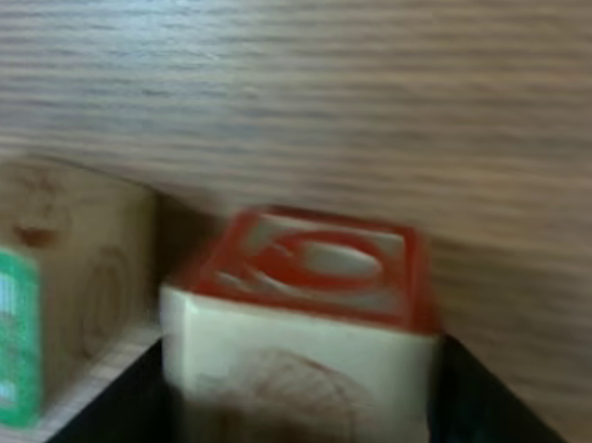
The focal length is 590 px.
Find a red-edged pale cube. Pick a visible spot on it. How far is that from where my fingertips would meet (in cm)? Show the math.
Where the fingertips would meet: pixel (309, 361), depth ≈ 9.5 cm
Red-edged pale cube: pixel (298, 311), depth ≈ 7.0 cm
Forward = object depth − fingertip depth = 7.0 − 9.5 = -2.5 cm
Right of the fingertips ≈ -0.1 cm
Down from the fingertips ≈ -1.5 cm
Total distance = √(forward² + right² + down²) = √((-2.5)² + (-0.1)² + (-1.5)²) = 2.9 cm
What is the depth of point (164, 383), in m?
0.077
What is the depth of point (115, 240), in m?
0.095
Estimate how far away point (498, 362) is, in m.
0.093
